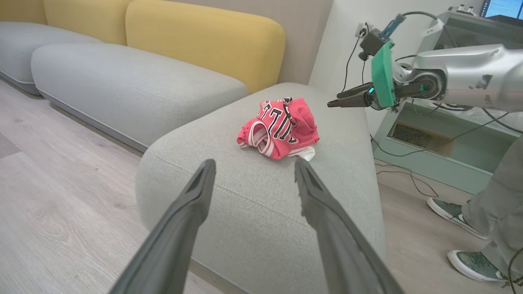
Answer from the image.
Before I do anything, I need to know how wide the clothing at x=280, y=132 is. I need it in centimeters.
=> 16.1 cm
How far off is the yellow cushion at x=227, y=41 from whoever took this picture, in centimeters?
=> 114.5 cm
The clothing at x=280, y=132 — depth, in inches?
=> 16.2 in
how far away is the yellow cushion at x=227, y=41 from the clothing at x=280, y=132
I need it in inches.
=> 37.2 in
